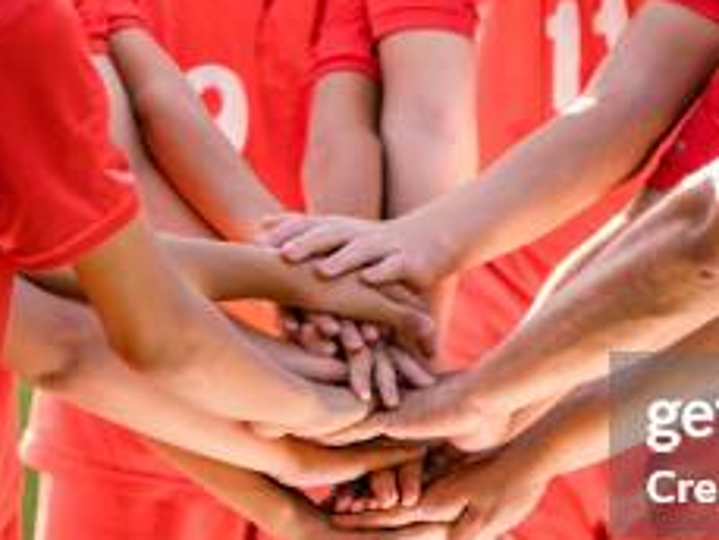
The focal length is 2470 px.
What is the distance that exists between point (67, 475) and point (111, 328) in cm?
131

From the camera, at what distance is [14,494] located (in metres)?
4.11

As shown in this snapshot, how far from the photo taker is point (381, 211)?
4590 millimetres

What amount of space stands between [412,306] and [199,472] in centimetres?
48

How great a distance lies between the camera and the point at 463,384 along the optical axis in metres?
4.36

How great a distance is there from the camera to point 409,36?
4497 mm

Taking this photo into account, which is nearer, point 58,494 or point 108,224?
point 108,224

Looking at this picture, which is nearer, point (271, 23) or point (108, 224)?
point (108, 224)

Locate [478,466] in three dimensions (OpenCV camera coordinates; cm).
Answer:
(22, 35, 446)

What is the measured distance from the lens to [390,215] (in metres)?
4.57

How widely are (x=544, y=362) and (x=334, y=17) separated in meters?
0.90

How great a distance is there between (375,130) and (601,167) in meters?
0.47

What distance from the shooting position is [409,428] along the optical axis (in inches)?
173

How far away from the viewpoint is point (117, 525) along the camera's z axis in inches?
178

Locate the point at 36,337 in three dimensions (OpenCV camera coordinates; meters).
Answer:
(-0.51, 0.11, 3.94)

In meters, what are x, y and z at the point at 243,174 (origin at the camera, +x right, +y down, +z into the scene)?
(-0.21, -0.17, 4.42)

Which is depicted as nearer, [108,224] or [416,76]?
[108,224]

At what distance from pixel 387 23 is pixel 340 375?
663 mm

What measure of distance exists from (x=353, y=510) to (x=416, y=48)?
33.4 inches

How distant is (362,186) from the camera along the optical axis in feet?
14.9

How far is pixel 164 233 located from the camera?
173 inches
